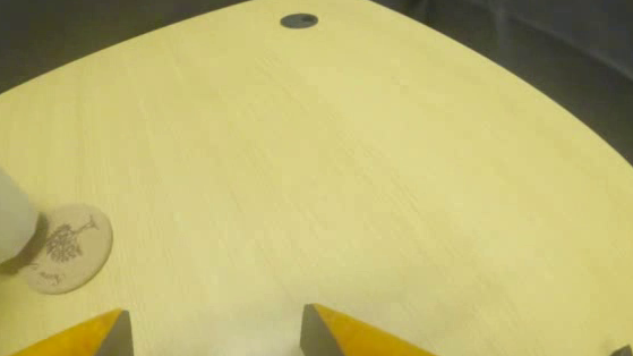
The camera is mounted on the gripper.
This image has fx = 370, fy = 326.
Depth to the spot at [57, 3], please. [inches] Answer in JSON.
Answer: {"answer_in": 15.0}
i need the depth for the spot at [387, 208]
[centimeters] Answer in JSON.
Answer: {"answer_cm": 25.4}
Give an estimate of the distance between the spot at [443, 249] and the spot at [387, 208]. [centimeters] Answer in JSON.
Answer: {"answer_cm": 5.3}
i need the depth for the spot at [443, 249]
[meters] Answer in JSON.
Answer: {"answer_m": 0.230}
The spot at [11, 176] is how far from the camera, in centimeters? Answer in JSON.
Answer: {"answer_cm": 27.9}
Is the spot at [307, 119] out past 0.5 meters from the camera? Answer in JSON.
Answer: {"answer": false}
